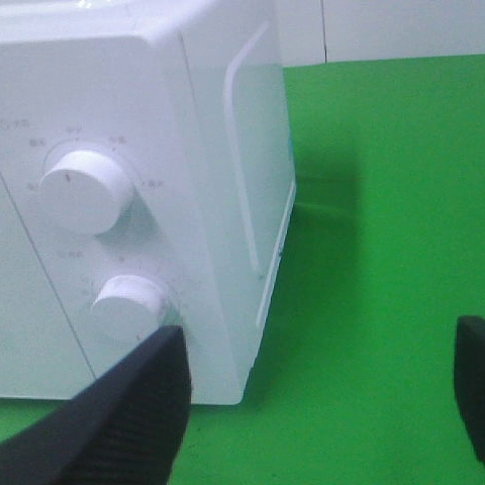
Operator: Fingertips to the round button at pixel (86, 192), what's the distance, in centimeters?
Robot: It's 15.7 centimetres.
